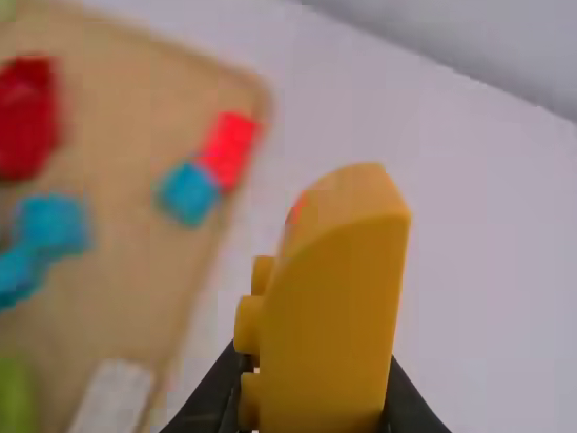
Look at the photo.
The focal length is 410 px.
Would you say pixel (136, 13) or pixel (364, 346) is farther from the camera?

Pixel (136, 13) is further.

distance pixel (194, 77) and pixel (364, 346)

That's roughly 33.1 cm.

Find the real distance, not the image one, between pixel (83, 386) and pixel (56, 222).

approx 9.8 cm

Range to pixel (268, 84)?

36.5 cm.

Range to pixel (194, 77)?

Estimated at 35.0 cm.

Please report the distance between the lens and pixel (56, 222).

Around 25.0 cm.

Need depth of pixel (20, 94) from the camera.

It's about 26.9 cm away.

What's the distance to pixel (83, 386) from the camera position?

The depth is 23.9 cm.

